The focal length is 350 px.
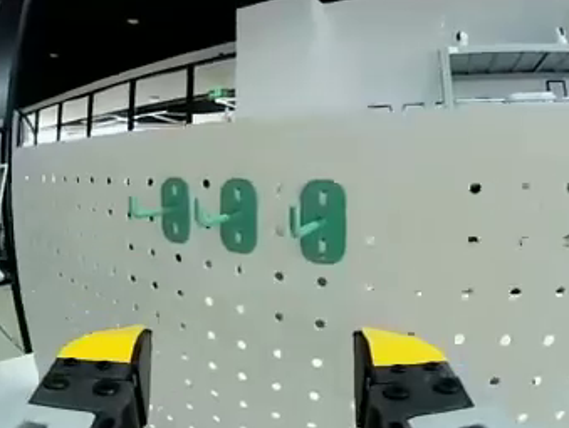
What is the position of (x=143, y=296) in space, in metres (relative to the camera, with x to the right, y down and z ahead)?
(-0.108, 0.067, 0.258)

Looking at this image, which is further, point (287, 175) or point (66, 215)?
point (66, 215)

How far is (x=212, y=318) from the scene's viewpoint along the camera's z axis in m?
0.23

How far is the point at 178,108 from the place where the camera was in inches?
152.09

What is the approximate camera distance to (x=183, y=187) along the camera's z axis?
22.7cm

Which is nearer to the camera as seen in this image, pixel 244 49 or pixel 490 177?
pixel 490 177

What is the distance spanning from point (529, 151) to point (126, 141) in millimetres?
265

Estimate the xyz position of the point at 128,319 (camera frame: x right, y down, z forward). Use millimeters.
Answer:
(-129, 93, 272)

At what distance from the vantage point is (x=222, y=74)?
354.4 cm

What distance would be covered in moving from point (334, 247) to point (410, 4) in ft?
9.17

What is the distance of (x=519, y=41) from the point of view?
1.93 m

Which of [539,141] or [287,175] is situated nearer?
[539,141]

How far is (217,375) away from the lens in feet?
0.77

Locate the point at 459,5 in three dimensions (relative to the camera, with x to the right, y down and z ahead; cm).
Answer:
(136.8, -148.7, 209.8)

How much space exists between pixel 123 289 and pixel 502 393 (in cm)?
28.1

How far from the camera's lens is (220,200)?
21.6 cm

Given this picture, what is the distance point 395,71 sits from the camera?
7.872 ft

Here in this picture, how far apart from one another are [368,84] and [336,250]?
258.6 centimetres

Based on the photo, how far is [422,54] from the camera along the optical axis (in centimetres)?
229.4

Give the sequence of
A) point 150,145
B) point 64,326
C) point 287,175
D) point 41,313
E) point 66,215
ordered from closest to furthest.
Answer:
point 287,175
point 150,145
point 66,215
point 64,326
point 41,313

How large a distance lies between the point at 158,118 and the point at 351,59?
2.54m

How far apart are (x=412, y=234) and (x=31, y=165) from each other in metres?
0.40

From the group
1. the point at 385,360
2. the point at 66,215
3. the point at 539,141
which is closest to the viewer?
the point at 385,360
